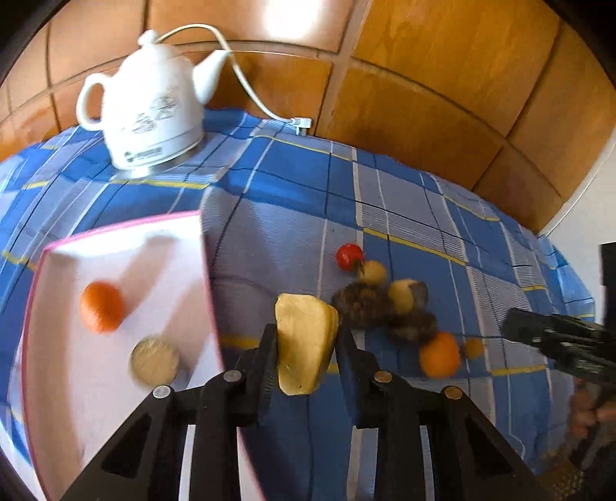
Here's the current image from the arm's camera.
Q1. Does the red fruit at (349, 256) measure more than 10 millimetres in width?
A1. Yes.

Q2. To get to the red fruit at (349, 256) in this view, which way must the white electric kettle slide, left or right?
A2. Right.

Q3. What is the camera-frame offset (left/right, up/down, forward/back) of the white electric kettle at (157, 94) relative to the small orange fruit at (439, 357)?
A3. Left by 273 millimetres, up by 265 millimetres, forward by 11 millimetres.

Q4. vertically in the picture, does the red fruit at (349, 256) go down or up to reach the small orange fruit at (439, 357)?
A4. Down.

